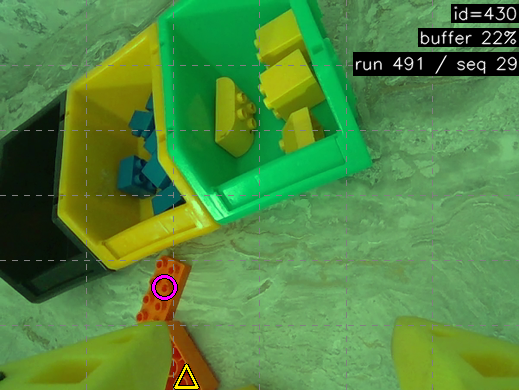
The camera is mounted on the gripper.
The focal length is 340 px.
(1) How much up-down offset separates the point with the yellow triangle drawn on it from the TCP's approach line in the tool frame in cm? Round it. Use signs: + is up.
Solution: -15
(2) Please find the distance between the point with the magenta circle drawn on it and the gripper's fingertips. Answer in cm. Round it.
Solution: 22
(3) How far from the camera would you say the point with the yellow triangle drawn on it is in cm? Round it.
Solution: 25
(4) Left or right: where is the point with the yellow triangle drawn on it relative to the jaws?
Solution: left
